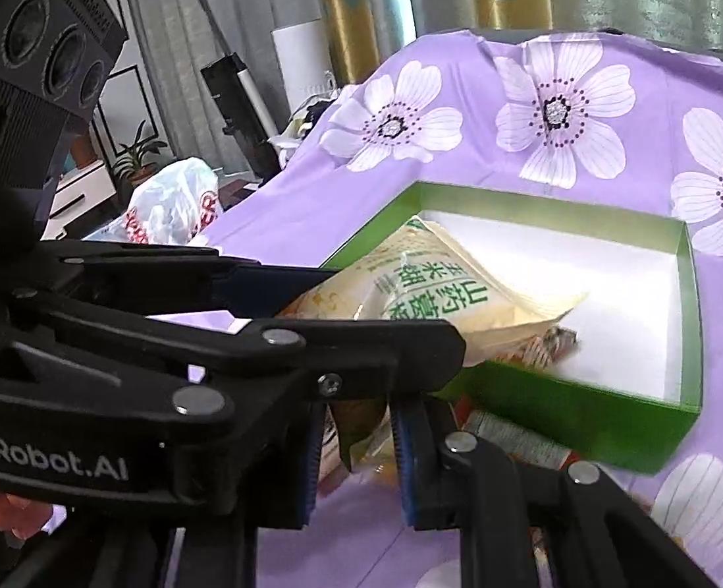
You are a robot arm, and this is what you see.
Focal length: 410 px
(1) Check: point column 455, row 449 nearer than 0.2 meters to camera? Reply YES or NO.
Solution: YES
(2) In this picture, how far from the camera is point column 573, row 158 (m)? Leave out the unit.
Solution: 0.488
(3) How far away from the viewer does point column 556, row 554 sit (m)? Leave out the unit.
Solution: 0.052
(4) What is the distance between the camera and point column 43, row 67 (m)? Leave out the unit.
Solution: 0.064
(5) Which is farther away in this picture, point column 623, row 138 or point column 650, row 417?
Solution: point column 623, row 138
